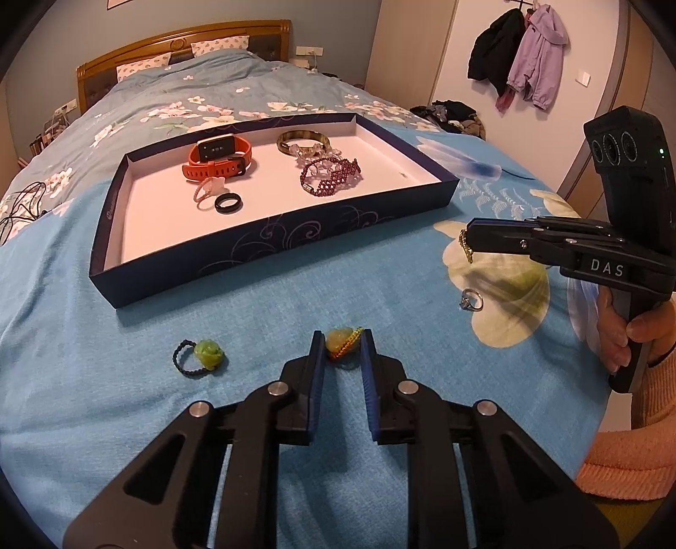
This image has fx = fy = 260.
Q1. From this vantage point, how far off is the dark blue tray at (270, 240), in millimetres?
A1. around 154 mm

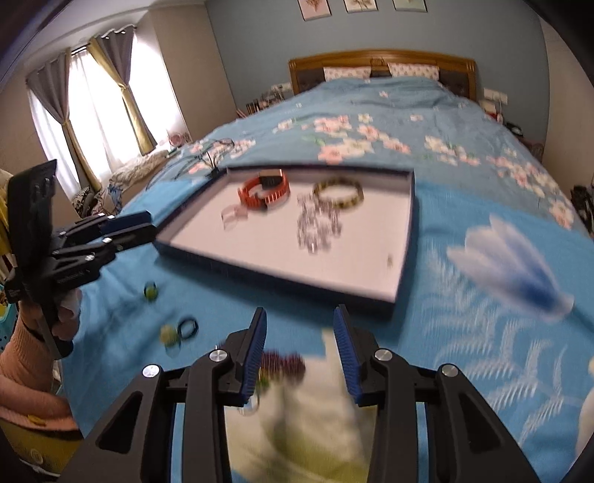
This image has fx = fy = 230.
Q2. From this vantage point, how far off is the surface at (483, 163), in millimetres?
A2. around 448 mm

